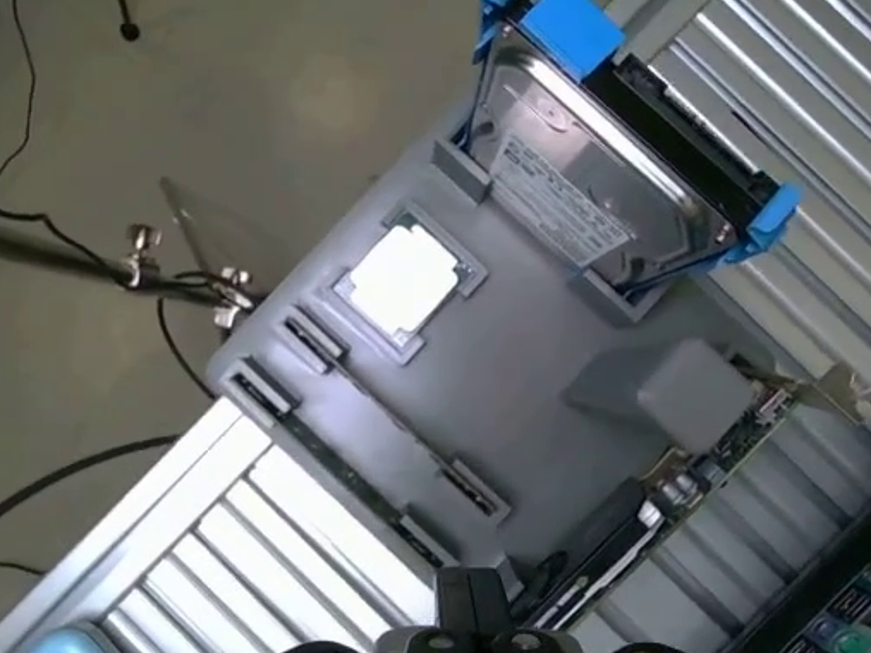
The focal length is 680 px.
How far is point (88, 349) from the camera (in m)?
1.213
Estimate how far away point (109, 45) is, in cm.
123.8
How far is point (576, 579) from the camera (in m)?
0.270
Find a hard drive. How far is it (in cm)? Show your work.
Location: (595, 162)
Opposite edges: (487, 59), (715, 260)
Size in the image = √((715 − 487)² + (260 − 59)²) = 304 px
Actual size ≈ 10.2 cm
Distance from the camera = focal length × actual size ÷ size in the image = 680 × 10.2 ÷ 304 = 22.8 cm
